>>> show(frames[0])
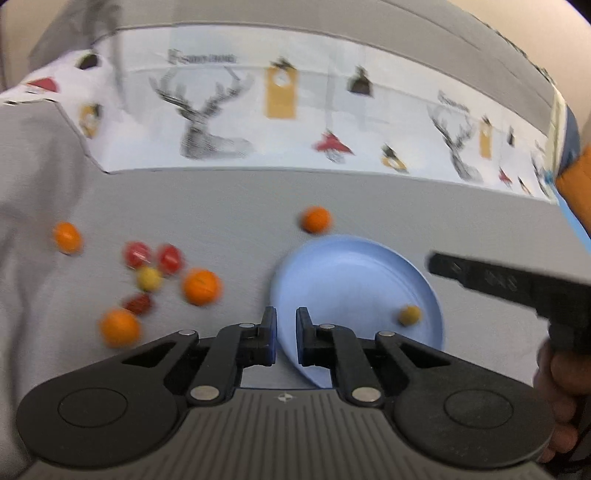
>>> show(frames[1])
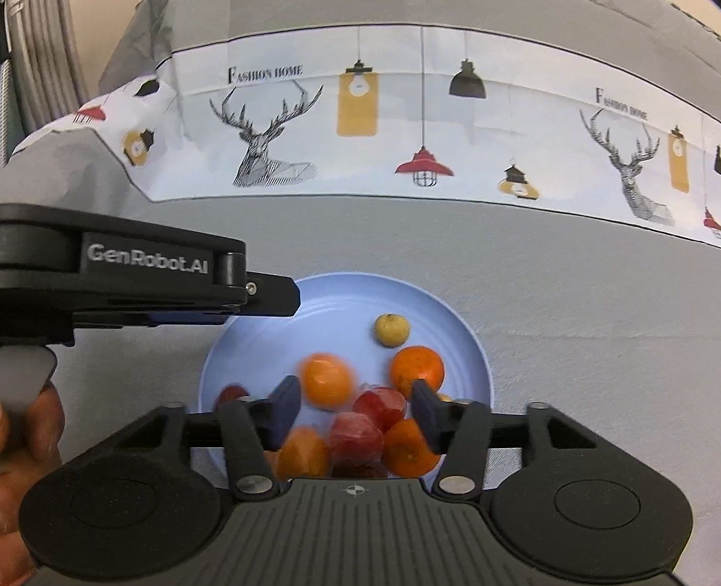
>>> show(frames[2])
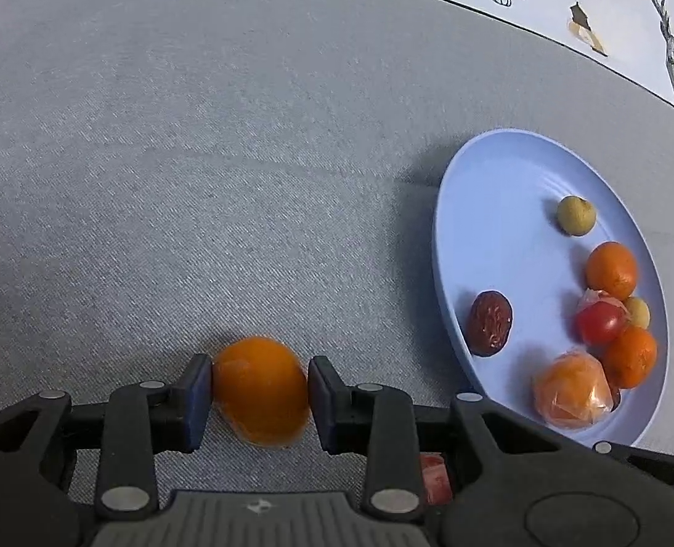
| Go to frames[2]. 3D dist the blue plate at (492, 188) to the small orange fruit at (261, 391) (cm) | 18.7 |
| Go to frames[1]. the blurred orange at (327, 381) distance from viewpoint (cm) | 21.3 |
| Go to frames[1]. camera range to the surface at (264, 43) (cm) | 43.7 |
